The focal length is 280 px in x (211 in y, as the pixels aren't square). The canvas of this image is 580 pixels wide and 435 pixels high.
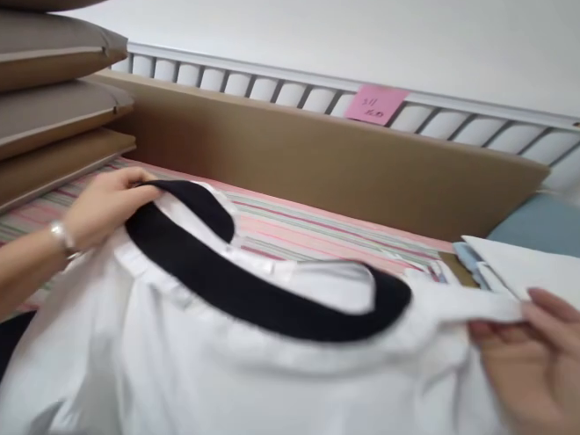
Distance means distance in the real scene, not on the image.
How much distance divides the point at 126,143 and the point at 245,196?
18.16 inches

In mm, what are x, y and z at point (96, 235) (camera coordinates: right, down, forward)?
(-159, 24, 202)

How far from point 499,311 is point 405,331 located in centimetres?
7.8

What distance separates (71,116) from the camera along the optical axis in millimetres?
510

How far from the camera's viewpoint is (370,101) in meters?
0.941

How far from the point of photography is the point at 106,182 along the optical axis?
20.8cm

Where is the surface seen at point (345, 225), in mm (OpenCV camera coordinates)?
(153, 23, 943)

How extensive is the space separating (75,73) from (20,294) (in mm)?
651

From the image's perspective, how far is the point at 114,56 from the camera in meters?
0.511

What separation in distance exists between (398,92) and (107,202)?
3.283 ft

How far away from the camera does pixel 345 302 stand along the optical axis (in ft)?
0.844

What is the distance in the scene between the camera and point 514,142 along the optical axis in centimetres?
108.7

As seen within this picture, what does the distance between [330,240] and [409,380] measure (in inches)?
21.70

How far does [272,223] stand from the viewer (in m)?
0.779

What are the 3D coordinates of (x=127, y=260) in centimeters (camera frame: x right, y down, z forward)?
(-13.6, 5.2, 21.8)

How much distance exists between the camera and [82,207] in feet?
0.628

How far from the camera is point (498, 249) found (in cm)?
66.5
